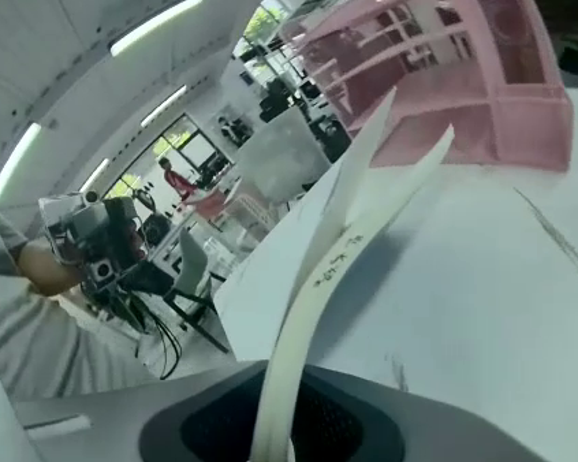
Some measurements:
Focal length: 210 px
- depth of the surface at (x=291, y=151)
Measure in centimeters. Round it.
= 99
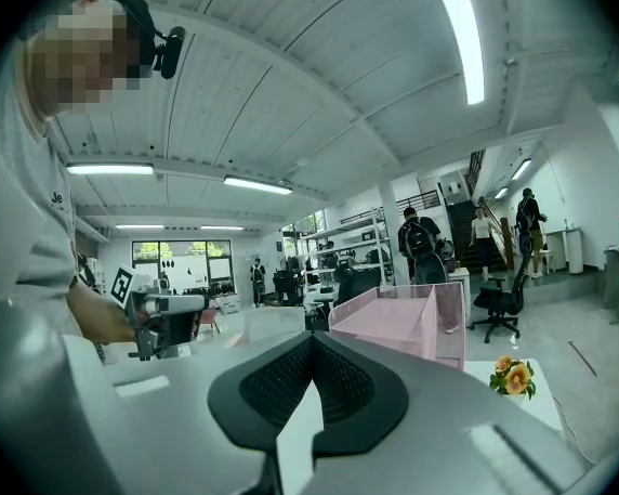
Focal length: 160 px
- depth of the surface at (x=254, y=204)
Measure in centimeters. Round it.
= 408
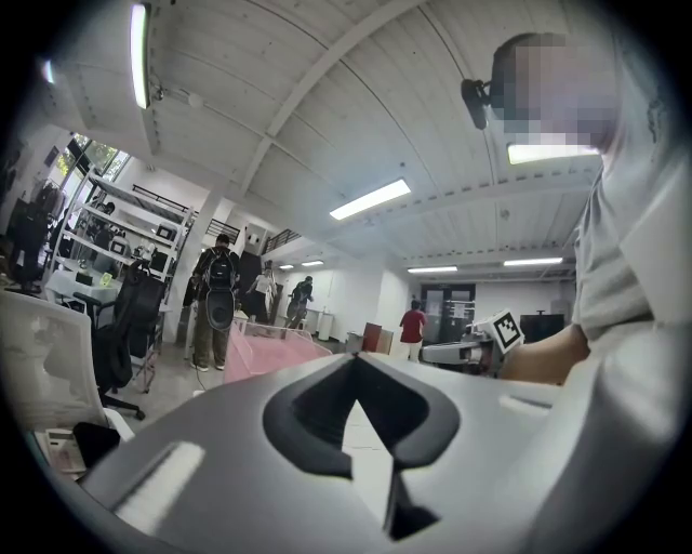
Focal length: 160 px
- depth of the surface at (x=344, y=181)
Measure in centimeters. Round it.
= 214
